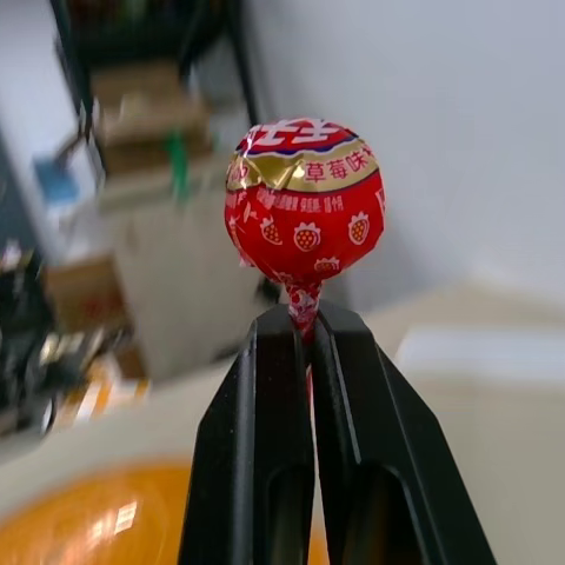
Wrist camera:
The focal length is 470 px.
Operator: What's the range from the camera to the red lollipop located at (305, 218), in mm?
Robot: 76 millimeters
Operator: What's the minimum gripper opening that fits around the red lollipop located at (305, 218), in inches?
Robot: 1.2 inches
